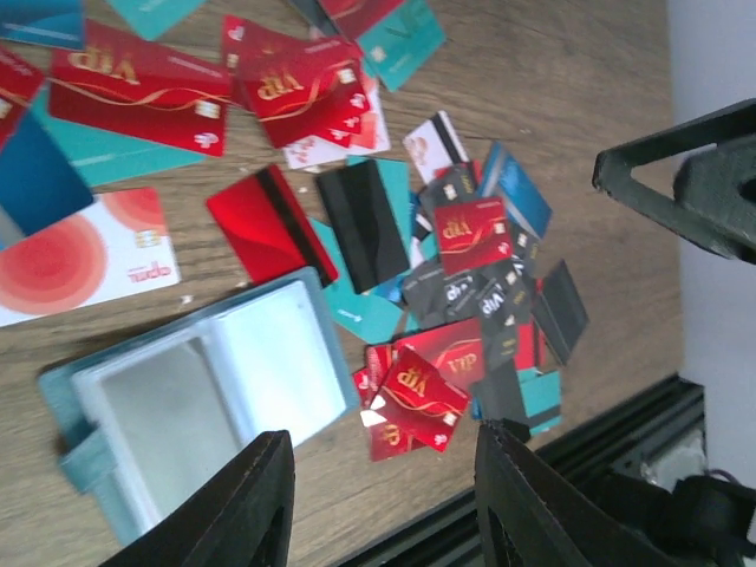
If the red card located at (x=130, y=85) were picked up and set down at the thin credit card located at (x=258, y=213), it would have traveled across the image to the right.
Gripper direction (vertical, image) to get closer to the red card located at (x=130, y=85): up.
The way the red card located at (x=130, y=85) must go, vertically in the frame, to land at the thin credit card located at (x=258, y=213) is down.
Toward the black VIP card located at (x=352, y=191), the red card located at (x=130, y=85) must move in the image in this vertical direction: down.
To avoid the black VIP card located at (x=352, y=191), the gripper should sidestep right.
